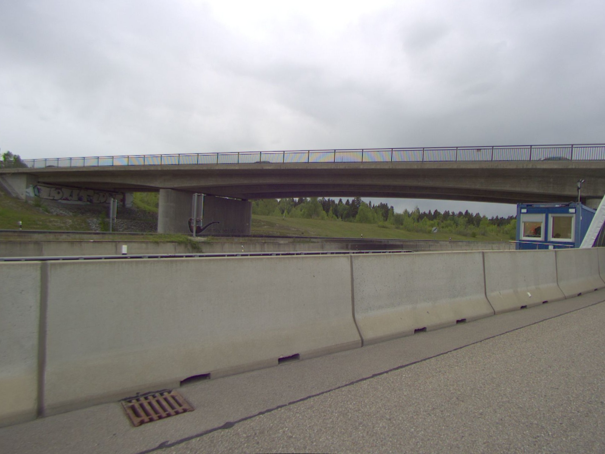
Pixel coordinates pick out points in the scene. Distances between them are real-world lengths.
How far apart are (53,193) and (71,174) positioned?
22.7 ft

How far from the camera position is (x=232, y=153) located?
37.2m

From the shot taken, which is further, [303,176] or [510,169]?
[303,176]

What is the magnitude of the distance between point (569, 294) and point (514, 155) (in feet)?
71.6

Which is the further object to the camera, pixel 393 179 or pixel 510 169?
pixel 393 179

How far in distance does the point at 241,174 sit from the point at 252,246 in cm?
1364

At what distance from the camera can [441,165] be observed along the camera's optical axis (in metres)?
29.7

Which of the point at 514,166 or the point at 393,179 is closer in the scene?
the point at 514,166

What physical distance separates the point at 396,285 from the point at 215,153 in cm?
3494

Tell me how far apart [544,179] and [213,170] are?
2964 cm

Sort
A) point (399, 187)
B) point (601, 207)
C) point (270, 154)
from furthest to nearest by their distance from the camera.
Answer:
point (399, 187) → point (270, 154) → point (601, 207)

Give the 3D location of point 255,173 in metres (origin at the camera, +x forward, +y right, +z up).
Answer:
(38.38, -4.91, 5.28)

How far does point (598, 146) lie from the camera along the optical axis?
26.2m

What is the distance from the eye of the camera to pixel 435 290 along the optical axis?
20.5ft

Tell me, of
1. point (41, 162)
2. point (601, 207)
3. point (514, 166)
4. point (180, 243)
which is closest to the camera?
point (601, 207)

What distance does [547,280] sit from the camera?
8932 millimetres

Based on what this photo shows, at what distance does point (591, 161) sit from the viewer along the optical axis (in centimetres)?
2624

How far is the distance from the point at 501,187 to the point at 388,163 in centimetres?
902

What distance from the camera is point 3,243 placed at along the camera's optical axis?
17005 millimetres

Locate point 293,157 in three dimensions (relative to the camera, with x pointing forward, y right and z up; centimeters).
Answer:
(3485, -90, 625)

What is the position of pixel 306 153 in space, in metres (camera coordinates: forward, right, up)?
(34.17, 0.38, 6.48)

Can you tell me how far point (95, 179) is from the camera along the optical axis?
47688mm

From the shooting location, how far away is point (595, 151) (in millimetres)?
26273
